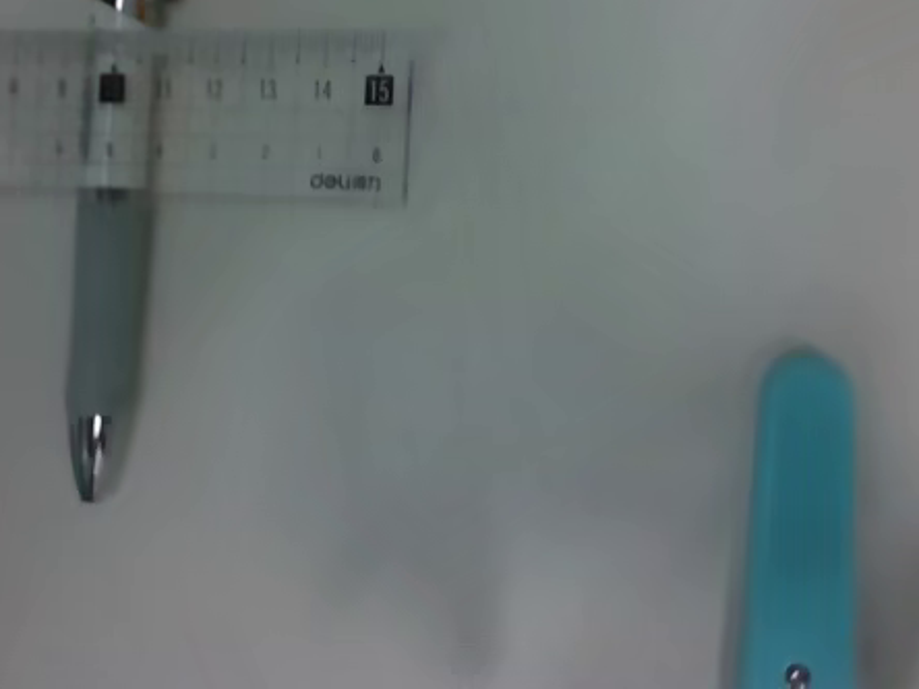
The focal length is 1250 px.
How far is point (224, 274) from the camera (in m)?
0.226
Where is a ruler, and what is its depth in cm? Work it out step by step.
Position in the image: (265, 114)
Endpoints: (92, 187), (97, 32)
Span in pixels = √((97 - 92)² + (187 - 32)²) = 155 px
True span ≈ 2.7 cm
Depth = focal length × true span / span in pixels = 1250 × 2.7 / 155 = 21.8 cm
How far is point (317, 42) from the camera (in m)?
0.207
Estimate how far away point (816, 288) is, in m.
0.206
